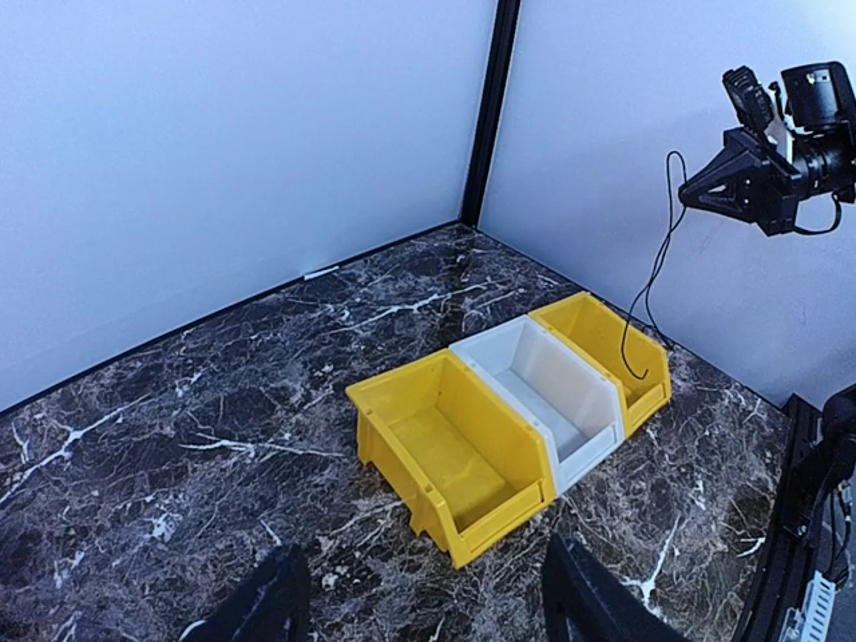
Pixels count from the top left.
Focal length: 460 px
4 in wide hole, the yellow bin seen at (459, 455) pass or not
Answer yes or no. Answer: no
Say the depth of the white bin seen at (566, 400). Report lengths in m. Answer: 0.501 m
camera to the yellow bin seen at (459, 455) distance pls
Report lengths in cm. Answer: 45.4 cm
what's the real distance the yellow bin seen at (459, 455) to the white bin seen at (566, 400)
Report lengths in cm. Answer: 14.3 cm
